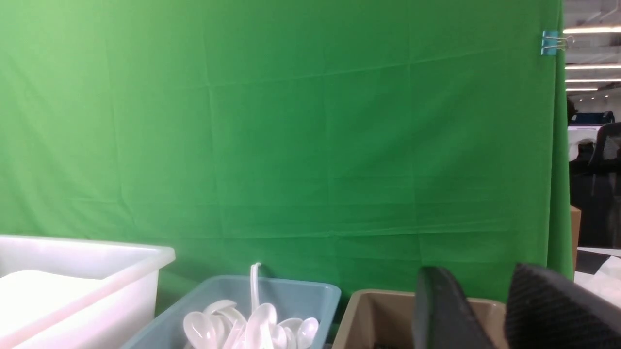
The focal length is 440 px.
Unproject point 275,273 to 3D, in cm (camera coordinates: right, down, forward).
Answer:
(-7.2, 14.9, 72.0)

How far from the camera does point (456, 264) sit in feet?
2.140

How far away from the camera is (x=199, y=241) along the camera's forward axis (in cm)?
73.2

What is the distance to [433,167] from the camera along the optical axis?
2.044 ft

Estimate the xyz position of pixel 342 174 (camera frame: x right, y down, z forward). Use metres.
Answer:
(0.033, -0.012, 0.652)

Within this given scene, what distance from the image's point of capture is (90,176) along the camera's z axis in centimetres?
74.8

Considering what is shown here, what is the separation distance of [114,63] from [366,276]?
1.692 feet

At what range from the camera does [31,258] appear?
77.4 cm

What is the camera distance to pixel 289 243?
0.704m

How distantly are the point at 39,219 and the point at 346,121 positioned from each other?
0.588 metres

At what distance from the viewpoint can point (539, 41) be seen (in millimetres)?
552

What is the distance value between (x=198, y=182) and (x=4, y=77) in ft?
1.274

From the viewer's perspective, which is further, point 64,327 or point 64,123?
point 64,123

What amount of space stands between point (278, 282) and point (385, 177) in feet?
0.812

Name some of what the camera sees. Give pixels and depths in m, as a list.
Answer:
- green backdrop (291, 146): 0.657 m

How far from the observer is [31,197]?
2.590 ft

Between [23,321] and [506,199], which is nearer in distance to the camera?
[23,321]
